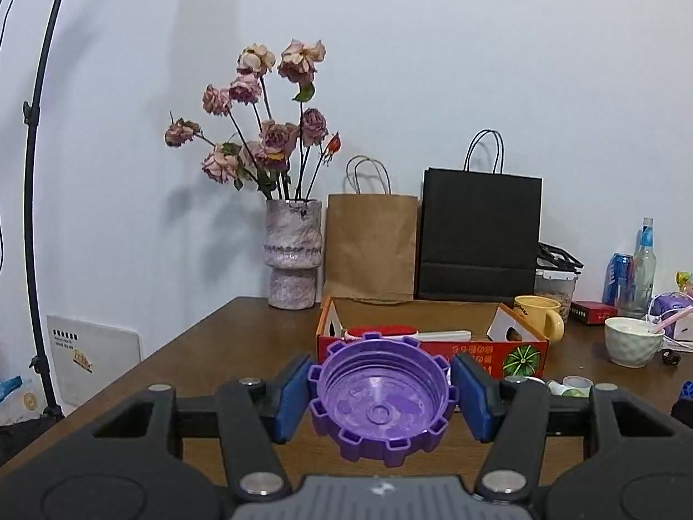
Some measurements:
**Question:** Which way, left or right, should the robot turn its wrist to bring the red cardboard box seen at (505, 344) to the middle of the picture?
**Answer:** Right.

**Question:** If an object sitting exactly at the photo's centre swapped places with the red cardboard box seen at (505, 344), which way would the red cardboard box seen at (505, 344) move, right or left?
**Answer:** Left.

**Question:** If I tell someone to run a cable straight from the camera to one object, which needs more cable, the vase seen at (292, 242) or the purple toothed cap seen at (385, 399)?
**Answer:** The vase.

